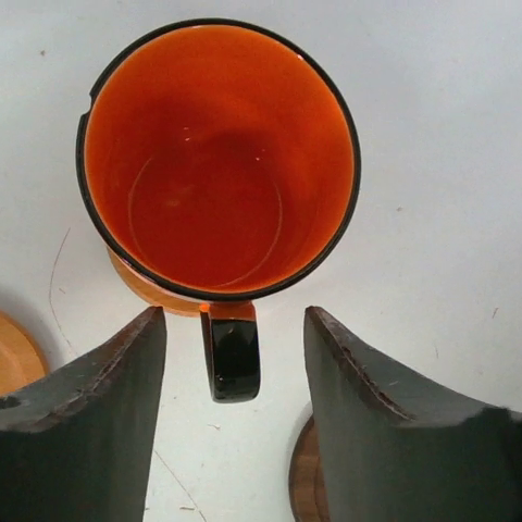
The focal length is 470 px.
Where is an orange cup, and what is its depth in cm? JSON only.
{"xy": [218, 152], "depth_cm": 21.3}
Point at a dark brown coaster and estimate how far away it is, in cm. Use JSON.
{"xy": [308, 488], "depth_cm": 21.5}
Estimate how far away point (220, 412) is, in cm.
21.9
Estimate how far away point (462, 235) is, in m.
0.253
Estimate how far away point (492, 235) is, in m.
0.256
